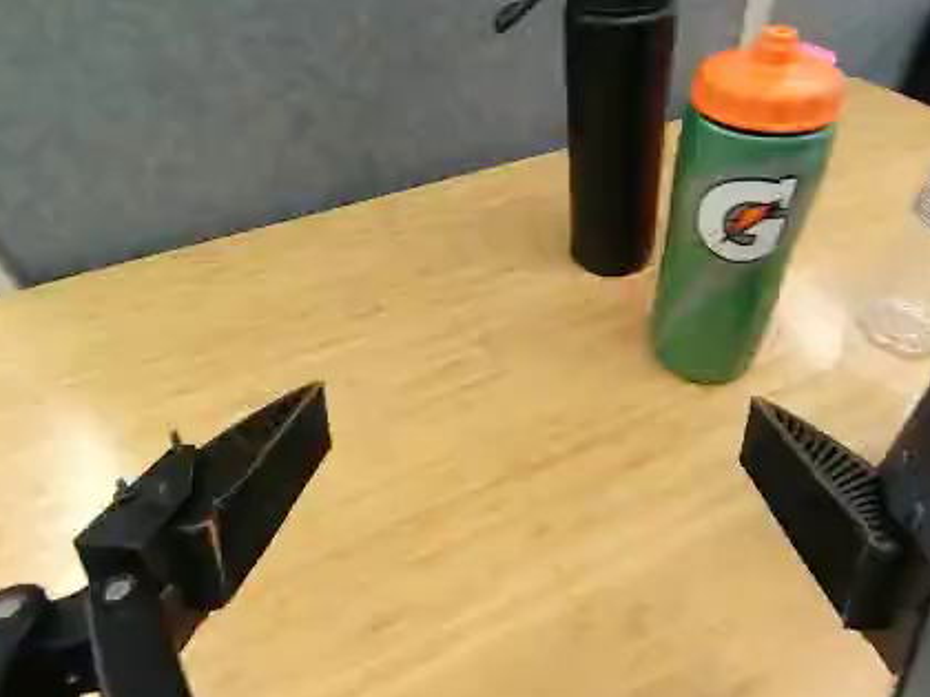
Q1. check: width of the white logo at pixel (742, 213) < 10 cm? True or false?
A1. true

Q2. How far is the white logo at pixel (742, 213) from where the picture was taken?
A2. about 27.3 cm

